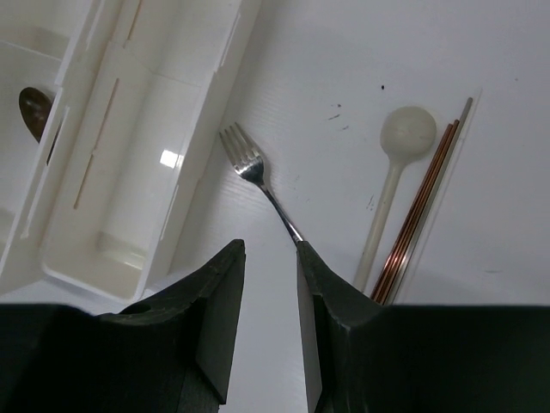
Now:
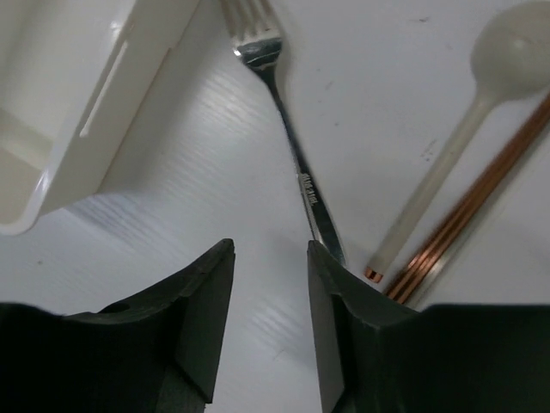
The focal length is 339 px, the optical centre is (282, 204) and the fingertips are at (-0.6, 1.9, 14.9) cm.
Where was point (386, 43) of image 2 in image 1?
[326, 146]
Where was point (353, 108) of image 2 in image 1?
[316, 188]
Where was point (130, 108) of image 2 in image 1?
[181, 218]
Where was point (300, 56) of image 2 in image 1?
[277, 166]
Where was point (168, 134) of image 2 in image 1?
[206, 229]
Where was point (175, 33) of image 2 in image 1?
[201, 171]
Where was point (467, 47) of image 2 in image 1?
[377, 137]
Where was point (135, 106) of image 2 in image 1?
[184, 216]
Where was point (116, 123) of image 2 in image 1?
[175, 228]
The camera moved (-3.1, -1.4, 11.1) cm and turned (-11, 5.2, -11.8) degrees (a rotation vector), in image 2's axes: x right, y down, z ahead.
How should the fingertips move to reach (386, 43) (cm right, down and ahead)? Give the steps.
Match in image 1: (326, 146)
Lens distortion: small
With the camera's turn undone = (326, 146) rotated by (11, -5.2, 11.8) degrees = (315, 85)
Shift in x = 315 - 386 = -71 px
Pixels from centre = 315 - 282 = 33 px
Depth = (focal length × move right - pixels from centre × move ahead) / shift = (339 × (-3.1) - 33 × 11.1) / (-71) = (-1050.9 - 366.3) / (-71) = -1417.2 / (-71) = 20.0 cm
Right of the camera = (x - centre x) × depth / focal length = (386 - 282) × 20.0 / 339 = 6.1 cm
Down from the camera = (y - centre y) × depth / focal length = (43 - 204) × 20.0 / 339 = -9.5 cm
From the fingertips = (right, down, depth) - fingertips = (6.1, -9.5, 20.0) - (-0.6, 1.9, 14.9) = (6.7, -11.4, 5.1) cm
Would the fingertips close on that exact spot? no
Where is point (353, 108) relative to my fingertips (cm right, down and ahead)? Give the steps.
Match in image 1: (316, 188)
Lens distortion: small
With the camera's turn undone = (316, 188) rotated by (11, -5.2, 11.8) degrees = (295, 126)
Shift in x = 295 - 353 = -58 px
Pixels from centre = 295 - 282 = 13 px
Depth = (focal length × move right - pixels from centre × move ahead) / shift = (339 × (-3.1) - 13 × 11.1) / (-58) = (-1050.9 - 144.3) / (-58) = -1195.2 / (-58) = 20.6 cm
Right of the camera = (x - centre x) × depth / focal length = (353 - 282) × 20.6 / 339 = 4.3 cm
Down from the camera = (y - centre y) × depth / focal length = (108 - 204) × 20.6 / 339 = -5.8 cm
From the fingertips = (right, down, depth) - fingertips = (4.3, -5.8, 20.6) - (-0.6, 1.9, 14.9) = (4.9, -7.7, 5.7) cm
Would the fingertips close on that exact spot? no
